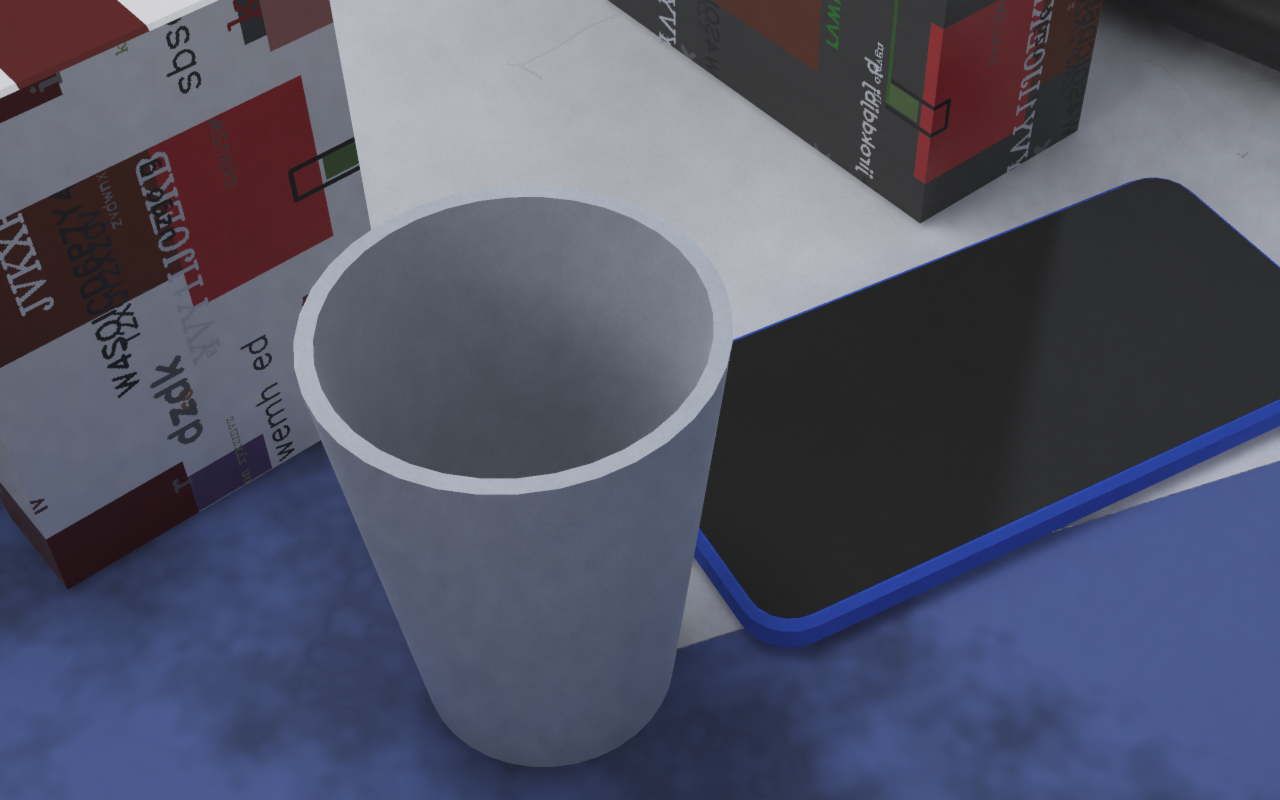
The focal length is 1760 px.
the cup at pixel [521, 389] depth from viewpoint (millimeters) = 318
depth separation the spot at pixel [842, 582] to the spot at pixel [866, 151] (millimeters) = 85
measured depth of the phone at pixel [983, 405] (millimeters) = 366
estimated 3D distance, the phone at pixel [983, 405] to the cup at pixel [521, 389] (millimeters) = 105
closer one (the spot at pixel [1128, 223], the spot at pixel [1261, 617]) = spot at pixel [1261, 617]
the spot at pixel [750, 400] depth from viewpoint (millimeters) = 369
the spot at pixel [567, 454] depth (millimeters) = 328
